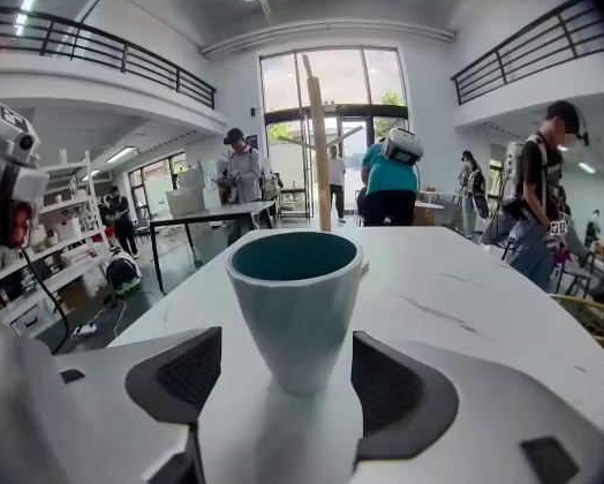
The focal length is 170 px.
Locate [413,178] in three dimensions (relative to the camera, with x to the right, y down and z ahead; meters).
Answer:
(1.001, -0.576, 1.400)

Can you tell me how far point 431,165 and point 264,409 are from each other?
4809mm

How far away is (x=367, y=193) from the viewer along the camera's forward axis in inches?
61.26

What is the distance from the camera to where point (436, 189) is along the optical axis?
3.49 metres

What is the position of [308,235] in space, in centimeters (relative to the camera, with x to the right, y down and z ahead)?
(0.5, -0.5, 12.8)

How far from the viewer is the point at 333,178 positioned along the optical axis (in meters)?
3.58

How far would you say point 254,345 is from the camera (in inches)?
6.72

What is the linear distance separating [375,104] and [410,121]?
900 millimetres

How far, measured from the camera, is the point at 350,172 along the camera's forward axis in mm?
3862

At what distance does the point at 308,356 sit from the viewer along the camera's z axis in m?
0.09

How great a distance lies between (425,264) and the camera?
1.039 ft

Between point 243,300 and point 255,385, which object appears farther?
point 255,385

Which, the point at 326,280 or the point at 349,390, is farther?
the point at 349,390

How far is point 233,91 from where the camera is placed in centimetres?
313.8

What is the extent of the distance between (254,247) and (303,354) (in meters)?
0.08

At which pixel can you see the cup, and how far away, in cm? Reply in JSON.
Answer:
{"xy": [296, 305], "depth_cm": 7.2}

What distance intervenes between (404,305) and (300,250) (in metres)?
0.19

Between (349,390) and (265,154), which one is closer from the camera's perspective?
(349,390)
